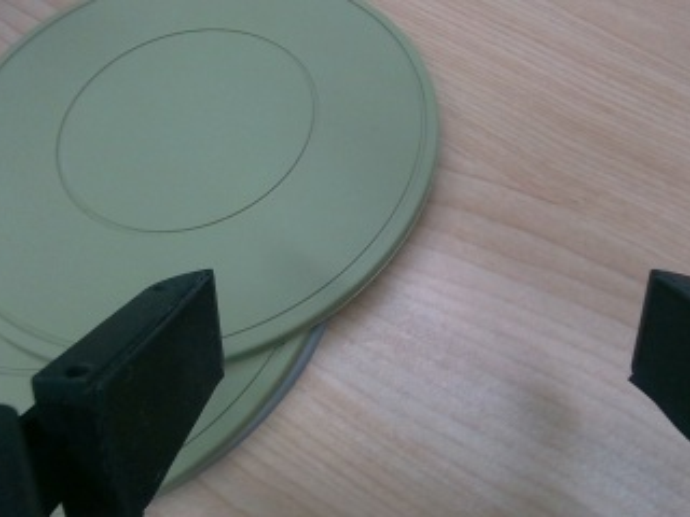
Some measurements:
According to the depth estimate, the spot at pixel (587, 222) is 0.14 metres from the camera.
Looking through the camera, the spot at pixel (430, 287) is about 0.14 metres away.
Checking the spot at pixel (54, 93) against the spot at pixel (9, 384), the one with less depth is the spot at pixel (9, 384).
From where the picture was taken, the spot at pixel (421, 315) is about 0.14 metres away.
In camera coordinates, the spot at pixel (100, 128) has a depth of 0.16 metres.
